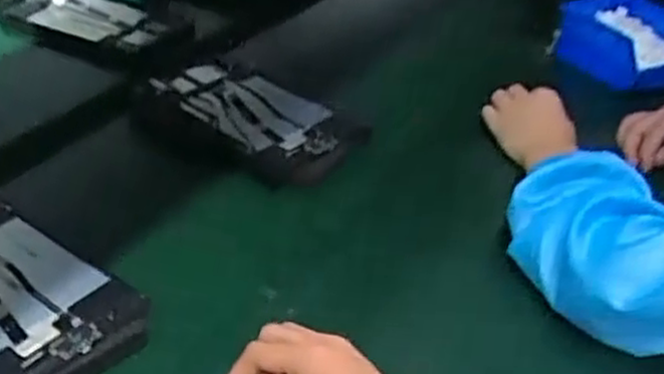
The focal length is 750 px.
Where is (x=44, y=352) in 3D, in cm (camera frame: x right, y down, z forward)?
(-21.5, 12.3, 52.6)

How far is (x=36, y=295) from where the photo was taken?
0.574m

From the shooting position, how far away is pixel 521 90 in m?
0.921

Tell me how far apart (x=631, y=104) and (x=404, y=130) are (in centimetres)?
31.5

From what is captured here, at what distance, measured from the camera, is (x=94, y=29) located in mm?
993

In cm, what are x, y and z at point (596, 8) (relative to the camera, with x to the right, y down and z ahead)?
(32.0, -21.8, 107.6)

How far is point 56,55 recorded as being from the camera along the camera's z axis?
1021 mm

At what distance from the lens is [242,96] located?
881 millimetres

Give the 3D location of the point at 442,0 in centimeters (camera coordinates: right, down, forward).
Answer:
(17.1, -30.8, 138.5)

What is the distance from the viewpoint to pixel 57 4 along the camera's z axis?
105.3cm

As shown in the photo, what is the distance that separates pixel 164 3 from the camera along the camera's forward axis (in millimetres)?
1153

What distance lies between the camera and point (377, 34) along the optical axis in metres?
1.371

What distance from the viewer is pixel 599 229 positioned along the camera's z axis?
66.1cm
